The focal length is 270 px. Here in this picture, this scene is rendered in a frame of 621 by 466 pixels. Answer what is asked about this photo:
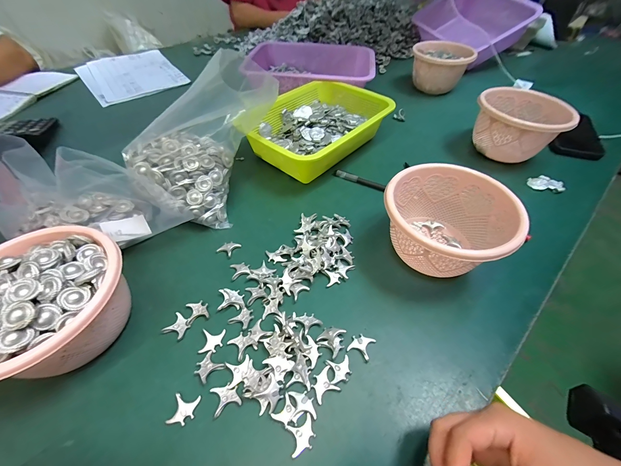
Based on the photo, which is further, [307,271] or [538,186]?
[538,186]

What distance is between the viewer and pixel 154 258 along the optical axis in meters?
0.355

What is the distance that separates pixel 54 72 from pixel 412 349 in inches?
42.25

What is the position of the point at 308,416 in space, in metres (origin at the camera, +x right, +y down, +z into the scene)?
(-0.002, 0.168, 0.243)

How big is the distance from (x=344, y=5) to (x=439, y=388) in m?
0.962

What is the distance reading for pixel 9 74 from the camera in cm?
67.3

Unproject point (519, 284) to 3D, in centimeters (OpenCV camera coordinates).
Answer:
(26.0, 6.4, 33.1)

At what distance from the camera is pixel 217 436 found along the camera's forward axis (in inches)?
9.25

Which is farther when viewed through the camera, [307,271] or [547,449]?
[307,271]

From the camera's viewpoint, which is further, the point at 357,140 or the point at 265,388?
the point at 357,140

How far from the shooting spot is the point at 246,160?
19.78 inches

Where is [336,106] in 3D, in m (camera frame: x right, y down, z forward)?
(0.053, -0.255, 0.538)

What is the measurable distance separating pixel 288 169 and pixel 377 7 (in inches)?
29.46

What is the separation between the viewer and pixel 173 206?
37.1cm

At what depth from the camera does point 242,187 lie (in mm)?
456

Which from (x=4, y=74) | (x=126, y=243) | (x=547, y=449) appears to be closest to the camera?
(x=547, y=449)

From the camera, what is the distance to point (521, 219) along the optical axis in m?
0.283

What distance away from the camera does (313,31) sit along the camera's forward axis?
29.67 inches

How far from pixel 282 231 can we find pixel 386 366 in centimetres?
21.7

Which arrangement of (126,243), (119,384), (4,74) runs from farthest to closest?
(4,74), (126,243), (119,384)

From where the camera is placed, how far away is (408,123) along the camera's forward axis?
0.573m

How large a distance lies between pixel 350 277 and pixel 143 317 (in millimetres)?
249

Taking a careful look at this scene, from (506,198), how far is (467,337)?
16.5 cm
